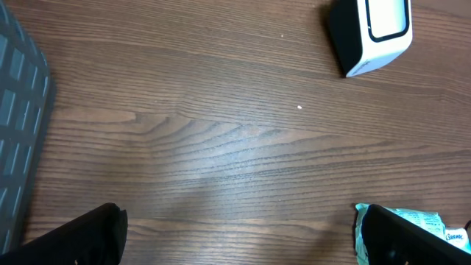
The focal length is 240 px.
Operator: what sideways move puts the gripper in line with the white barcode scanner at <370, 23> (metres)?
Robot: 0.172m to the right
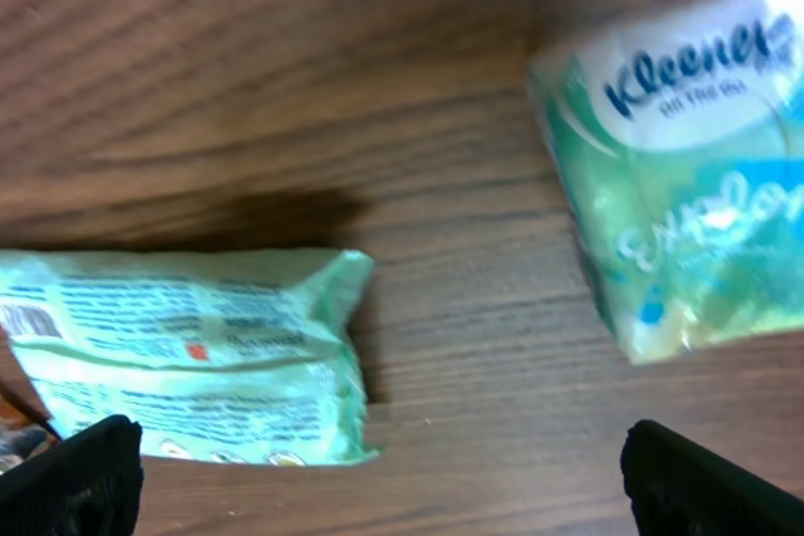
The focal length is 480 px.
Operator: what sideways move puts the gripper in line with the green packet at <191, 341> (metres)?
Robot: 0.056m to the left
